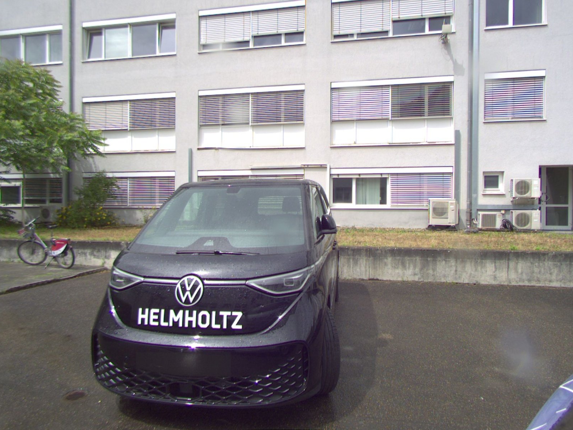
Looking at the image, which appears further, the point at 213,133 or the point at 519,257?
the point at 213,133

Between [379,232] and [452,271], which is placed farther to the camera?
[379,232]

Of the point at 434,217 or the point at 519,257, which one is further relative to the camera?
the point at 434,217

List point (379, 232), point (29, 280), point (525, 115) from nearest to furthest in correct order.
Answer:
point (29, 280), point (379, 232), point (525, 115)

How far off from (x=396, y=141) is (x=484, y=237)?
189 inches

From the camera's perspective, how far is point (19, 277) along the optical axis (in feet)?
24.1

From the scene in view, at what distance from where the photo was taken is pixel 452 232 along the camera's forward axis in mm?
11188

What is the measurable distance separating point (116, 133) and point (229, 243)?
559 inches

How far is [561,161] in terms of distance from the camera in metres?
11.7

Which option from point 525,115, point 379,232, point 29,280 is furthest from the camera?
point 525,115

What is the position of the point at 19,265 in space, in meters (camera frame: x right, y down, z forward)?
(-6.47, 1.18, 8.61)

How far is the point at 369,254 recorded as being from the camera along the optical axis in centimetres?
755

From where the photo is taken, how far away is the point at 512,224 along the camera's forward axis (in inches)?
469

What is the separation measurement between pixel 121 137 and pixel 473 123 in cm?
1355

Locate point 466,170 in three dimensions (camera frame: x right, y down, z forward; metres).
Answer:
(6.21, -1.48, 12.26)

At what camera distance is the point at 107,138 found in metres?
15.0

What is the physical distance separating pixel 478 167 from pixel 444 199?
1625mm

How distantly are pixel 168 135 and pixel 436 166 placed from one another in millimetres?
10395

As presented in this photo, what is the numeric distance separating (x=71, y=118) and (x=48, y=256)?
20.1 feet

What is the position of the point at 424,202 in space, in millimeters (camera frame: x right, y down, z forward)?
(4856, -430, 12555)

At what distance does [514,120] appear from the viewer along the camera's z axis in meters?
11.9

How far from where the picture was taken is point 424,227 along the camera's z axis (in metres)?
12.5

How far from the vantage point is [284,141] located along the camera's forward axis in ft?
44.5
